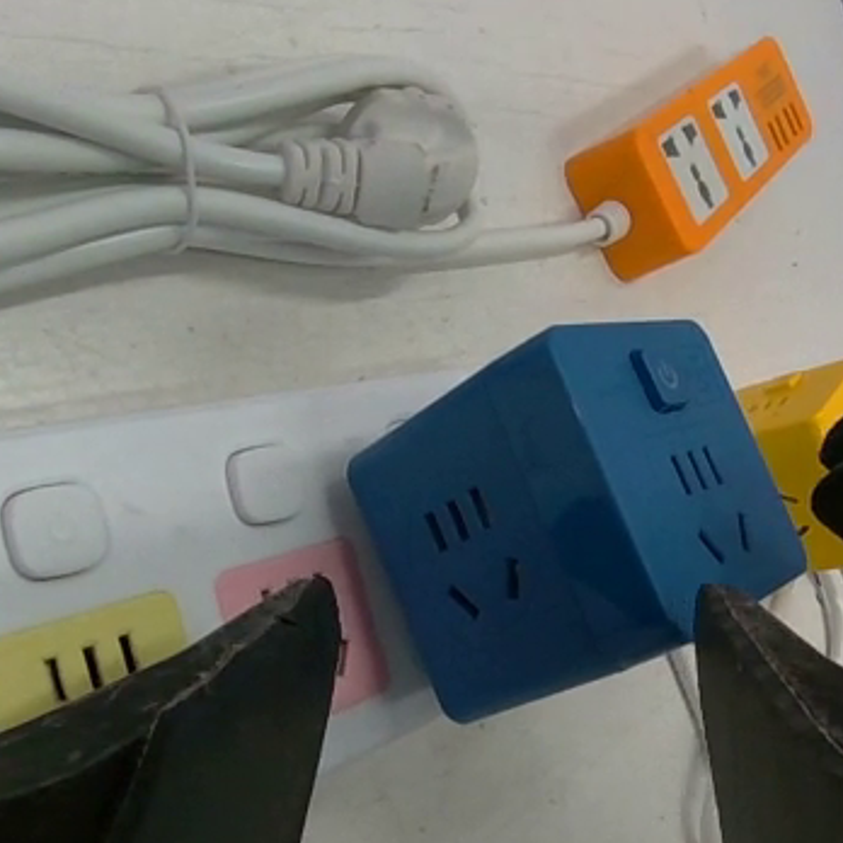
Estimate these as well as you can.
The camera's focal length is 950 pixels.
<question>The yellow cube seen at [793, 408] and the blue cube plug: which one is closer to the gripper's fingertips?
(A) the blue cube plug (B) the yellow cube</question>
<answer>(A)</answer>
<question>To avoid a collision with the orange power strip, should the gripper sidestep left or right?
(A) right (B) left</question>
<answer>(B)</answer>
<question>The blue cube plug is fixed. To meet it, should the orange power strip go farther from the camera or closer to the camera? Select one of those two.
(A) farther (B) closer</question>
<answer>(B)</answer>
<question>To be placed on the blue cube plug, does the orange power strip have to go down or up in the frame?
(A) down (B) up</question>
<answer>(A)</answer>
